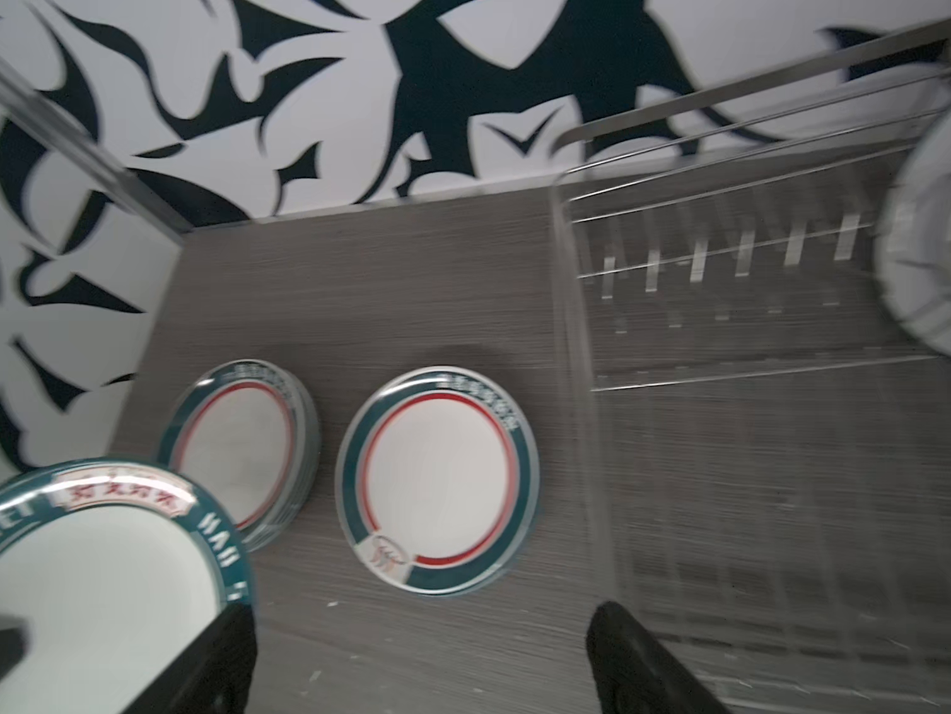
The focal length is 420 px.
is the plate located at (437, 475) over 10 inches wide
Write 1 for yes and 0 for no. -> 0
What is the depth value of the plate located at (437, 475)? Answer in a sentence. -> The plate located at (437, 475) is at a depth of 37.8 centimeters.
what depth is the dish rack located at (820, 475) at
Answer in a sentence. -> The z-distance from the camera to the dish rack located at (820, 475) is 31.2 centimeters.
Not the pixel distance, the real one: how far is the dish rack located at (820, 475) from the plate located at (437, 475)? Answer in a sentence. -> The real-world distance between the dish rack located at (820, 475) and the plate located at (437, 475) is approximately 29.0 centimeters.
